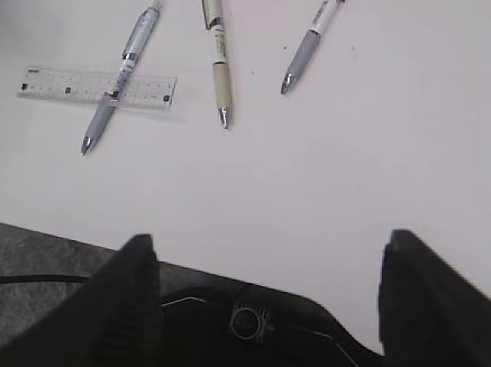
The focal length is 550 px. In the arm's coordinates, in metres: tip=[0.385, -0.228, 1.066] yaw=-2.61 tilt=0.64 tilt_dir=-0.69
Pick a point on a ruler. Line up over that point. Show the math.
Ruler: pixel (67, 85)
Spot straight below the gripper: (357, 234)
Offset right in the image ~ -0.249 m
Offset up in the image ~ 0.130 m
Image right, in the arm's axes = (cos(yaw), sin(yaw)) = (cos(-2.61), sin(-2.61)) = (-0.862, -0.507)
Image up, in the arm's axes = (-sin(yaw), cos(yaw)) = (0.507, -0.862)
Move = offset right * image right + offset up * image up = -0.249 * (-0.862, -0.507) + 0.130 * (0.507, -0.862) = (0.281, 0.014) m
Target = tip + move = (0.385, -0.228) + (0.281, 0.014) = (0.666, -0.214) m
Distance to move = sqrt(0.281**2 + 0.014**2) = 0.281 m
Lined up before the move (within 0.02 m)? 0.281 >= 0.02, so no
